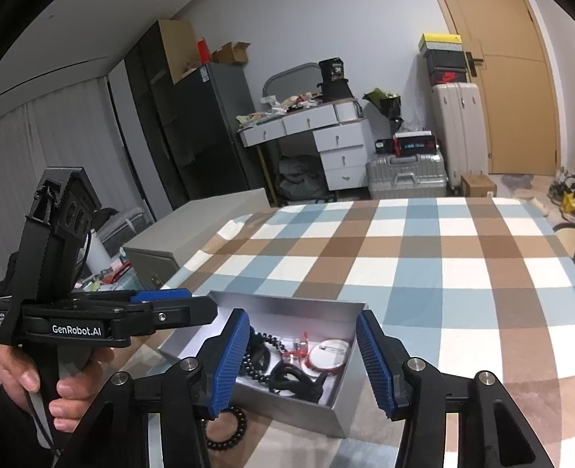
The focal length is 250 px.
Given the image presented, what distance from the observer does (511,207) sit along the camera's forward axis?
1.101 ft

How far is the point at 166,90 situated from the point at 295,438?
2779mm

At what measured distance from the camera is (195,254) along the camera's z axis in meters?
0.54

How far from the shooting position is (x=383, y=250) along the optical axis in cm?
35.7

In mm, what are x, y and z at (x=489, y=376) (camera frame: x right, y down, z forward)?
(68, 47, 53)

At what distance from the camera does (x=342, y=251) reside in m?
0.39

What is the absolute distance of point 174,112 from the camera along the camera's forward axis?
2118mm

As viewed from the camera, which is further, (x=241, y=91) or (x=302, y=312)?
(x=241, y=91)

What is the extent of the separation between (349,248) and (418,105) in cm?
182.3

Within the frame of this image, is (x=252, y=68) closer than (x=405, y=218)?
No

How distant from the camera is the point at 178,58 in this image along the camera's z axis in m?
1.90

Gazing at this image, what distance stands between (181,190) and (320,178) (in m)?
1.59

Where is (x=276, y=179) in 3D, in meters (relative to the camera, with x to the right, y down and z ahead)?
(-0.097, -0.477, 2.165)

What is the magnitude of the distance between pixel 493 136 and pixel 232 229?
81.46 inches

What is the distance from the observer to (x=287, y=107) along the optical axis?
1733 mm

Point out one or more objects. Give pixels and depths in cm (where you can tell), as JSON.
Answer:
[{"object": "white pin badge", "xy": [329, 355], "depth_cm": 20.5}, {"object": "silver box", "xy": [297, 306], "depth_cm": 22.4}, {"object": "black spiral hair tie", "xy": [225, 429]}]

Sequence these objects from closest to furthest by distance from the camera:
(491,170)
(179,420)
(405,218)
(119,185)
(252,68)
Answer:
(179,420) < (405,218) < (491,170) < (252,68) < (119,185)

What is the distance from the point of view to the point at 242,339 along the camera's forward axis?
0.10 meters
